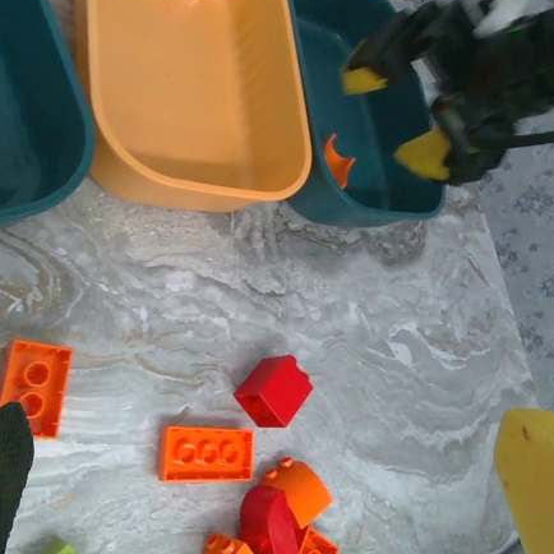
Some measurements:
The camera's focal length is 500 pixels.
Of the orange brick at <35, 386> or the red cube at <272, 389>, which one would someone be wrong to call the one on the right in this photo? the orange brick
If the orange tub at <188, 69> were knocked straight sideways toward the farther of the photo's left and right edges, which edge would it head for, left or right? right
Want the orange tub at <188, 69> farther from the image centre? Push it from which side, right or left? right
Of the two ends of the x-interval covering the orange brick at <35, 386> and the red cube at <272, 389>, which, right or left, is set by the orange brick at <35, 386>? left
